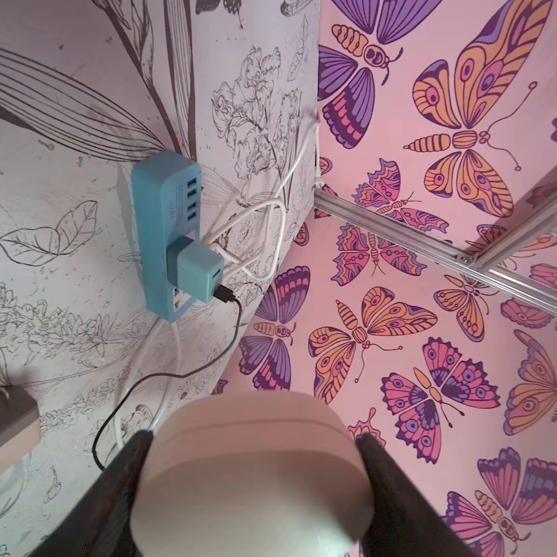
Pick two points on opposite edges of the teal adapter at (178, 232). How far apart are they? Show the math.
Real size: about 15.9 cm
Edges: (168, 151), (188, 309)
Apparent size = sqrt((188 - 168)^2 + (309 - 151)^2) = 159 px
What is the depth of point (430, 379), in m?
0.684
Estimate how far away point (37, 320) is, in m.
0.221
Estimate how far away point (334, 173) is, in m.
0.735
